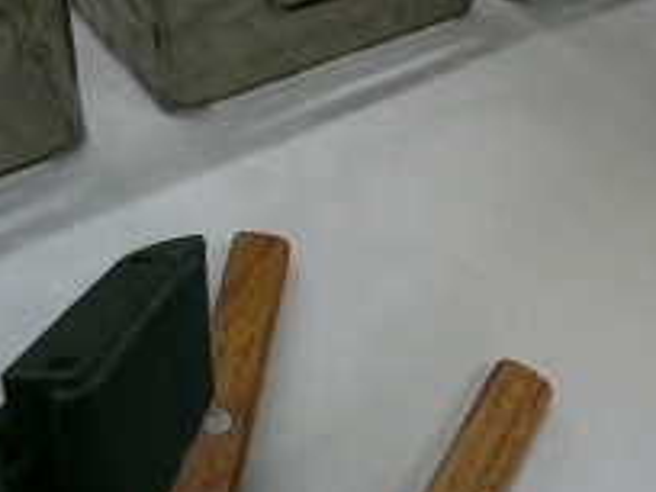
Prompt: Does pixel (316,94) sit beyond the 10cm mark from the camera? True or false?
Response: True.

Prompt: Tell me the distance from the viewpoint to pixel (220,78). (Unit: cm) Tell me briefly.
Response: 23.2cm or so.

Prompt: Based on this photo, what's the distance between pixel (567,14) and pixel (53,114)? (Unit: cm) Tell me briefly.
Response: Approximately 23.2cm.

Prompt: depth from camera for pixel (625,104)
(Unit: cm) Tell me briefly.
Response: Around 27.8cm.

Prompt: Pixel (297,223) is further than pixel (88,474) by how much? (Unit: cm) Answer in a sentence.
Response: It's 14.4cm farther away.

